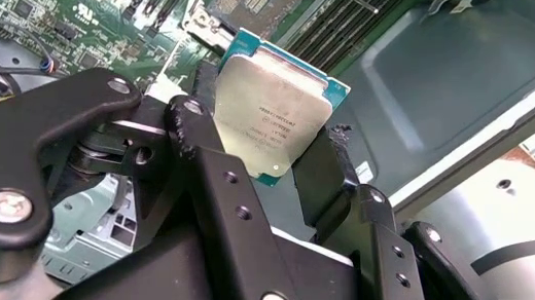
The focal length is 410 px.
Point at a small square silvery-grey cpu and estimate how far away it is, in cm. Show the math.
Location: (271, 112)
Opposite edges: (215, 81), (313, 139)
Apparent size = √((313 - 215)² + (139 - 81)²) = 114 px
True size ≈ 4.1 cm
Depth = focal length × true size / apparent size = 410 × 4.1 / 114 = 14.7 cm
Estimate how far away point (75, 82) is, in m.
0.10
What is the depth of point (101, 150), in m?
0.10
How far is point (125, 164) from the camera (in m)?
0.11
